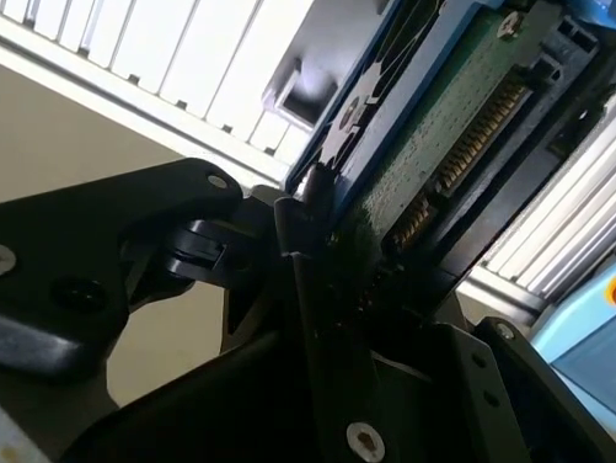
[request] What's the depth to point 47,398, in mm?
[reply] I'd say 65 millimeters.
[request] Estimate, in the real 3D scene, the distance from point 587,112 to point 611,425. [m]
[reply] About 0.598 meters.
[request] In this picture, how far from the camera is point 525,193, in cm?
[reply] Maybe 9.7 centimeters.
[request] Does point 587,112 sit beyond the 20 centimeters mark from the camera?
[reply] no
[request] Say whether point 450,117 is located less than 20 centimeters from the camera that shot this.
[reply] yes
